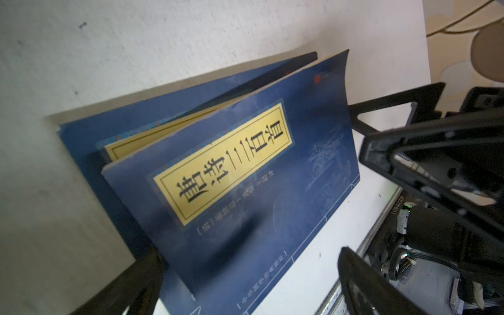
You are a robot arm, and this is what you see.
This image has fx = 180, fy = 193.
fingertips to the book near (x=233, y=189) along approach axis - 2.1 cm
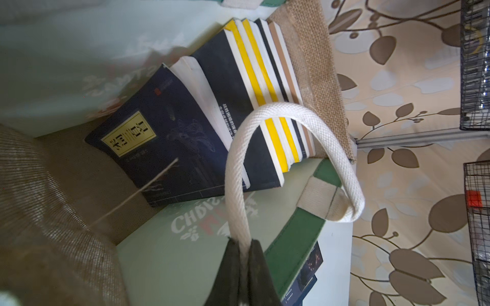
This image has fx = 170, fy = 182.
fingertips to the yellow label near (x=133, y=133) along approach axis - 12.8 cm
